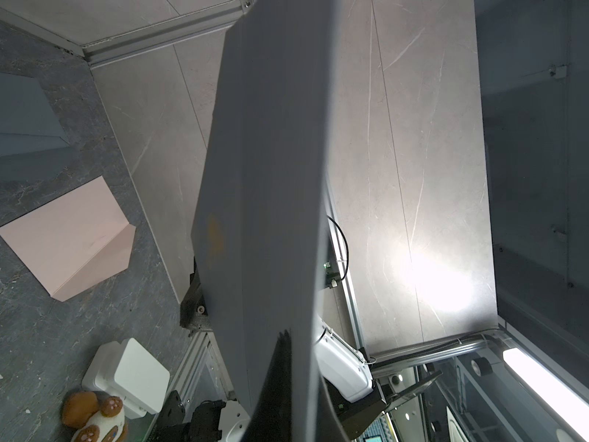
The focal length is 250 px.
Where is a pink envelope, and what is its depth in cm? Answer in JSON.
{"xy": [71, 238], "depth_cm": 42.1}
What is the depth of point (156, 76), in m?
0.641
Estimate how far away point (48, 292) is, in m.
0.365
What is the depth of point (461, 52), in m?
0.633
